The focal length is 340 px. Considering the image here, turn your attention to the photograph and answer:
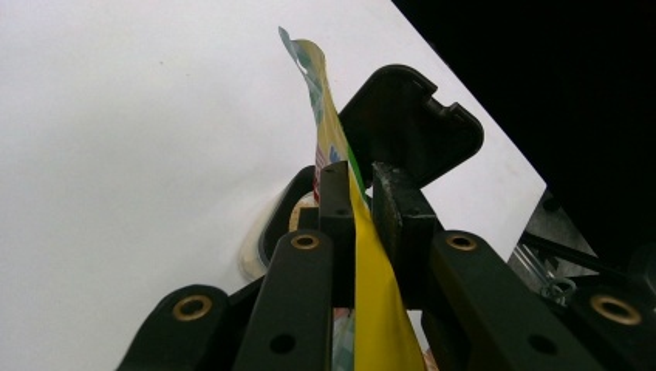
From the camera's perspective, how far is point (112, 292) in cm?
21.8

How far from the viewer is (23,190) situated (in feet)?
0.707

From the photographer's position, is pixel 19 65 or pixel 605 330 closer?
pixel 605 330

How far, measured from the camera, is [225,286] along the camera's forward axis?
9.78 inches

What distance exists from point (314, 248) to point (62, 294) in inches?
8.57

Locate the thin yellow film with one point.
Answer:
(372,271)

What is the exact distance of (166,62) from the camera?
284 mm

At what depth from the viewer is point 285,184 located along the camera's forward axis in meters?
0.296

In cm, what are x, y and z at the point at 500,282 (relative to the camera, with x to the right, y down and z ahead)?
(3.2, 1.8, 6.2)

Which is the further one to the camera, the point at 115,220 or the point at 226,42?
the point at 226,42

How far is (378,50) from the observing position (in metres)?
0.402

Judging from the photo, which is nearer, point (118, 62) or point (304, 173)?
point (304, 173)

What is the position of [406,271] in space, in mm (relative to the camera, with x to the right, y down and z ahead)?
(19, 21, 83)

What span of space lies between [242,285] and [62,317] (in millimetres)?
110

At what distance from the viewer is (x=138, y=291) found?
0.225 meters

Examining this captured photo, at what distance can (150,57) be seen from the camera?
0.280 meters

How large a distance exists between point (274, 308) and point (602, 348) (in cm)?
5.3

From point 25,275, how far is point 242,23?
26.9 centimetres
